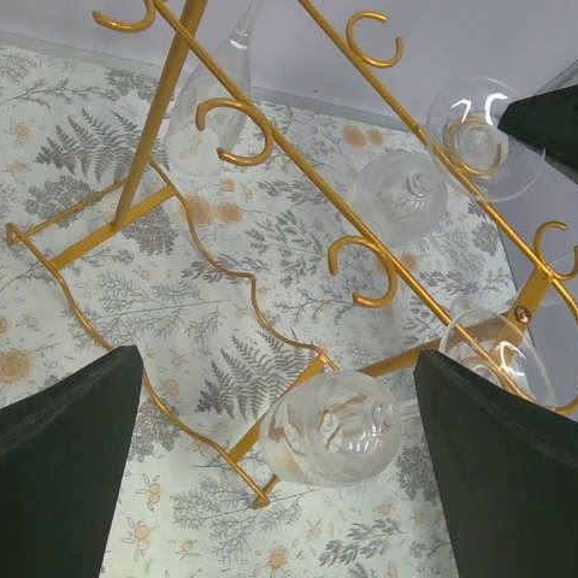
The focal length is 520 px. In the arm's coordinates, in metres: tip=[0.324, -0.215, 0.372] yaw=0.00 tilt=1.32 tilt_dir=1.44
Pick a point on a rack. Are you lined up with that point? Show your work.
Rack: at (546, 277)
Where the gripper would land if it went straight down: (96, 468)
Gap right in the picture: about 0.173 m
Gap up in the picture: about 0.077 m
Picture right, in the arm's axes = (cos(yaw), sin(yaw)) = (cos(0.00), sin(0.00)) = (1.000, 0.000)
Picture up, in the arm's axes = (-sin(yaw), cos(yaw)) = (0.000, 1.000)
Move = gap right * picture right + gap up * picture up = 0.173 * (1.000, 0.000) + 0.077 * (0.000, 1.000) = (0.173, 0.077) m
New position = tip + move = (0.324, -0.215) + (0.173, 0.077) = (0.497, -0.138) m
Length of the move = sqrt(0.173^2 + 0.077^2) = 0.189 m
Lined up (within 0.02 m)? 0.189 >= 0.02, so no
